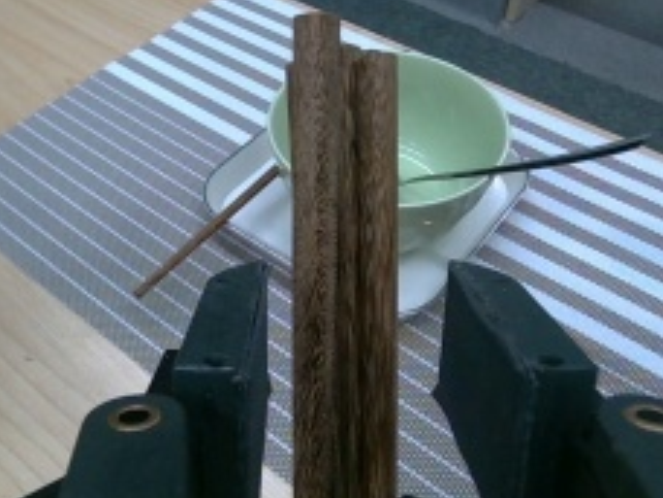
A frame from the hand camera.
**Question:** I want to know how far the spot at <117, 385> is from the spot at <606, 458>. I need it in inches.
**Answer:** 10.8 in

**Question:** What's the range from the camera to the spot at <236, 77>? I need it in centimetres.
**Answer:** 45.5 cm

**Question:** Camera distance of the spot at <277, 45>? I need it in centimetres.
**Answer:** 48.1 cm

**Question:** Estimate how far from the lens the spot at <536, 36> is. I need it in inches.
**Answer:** 60.2 in

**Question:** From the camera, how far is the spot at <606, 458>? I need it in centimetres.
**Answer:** 6.6 cm

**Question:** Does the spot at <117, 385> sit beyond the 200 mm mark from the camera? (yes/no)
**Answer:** yes

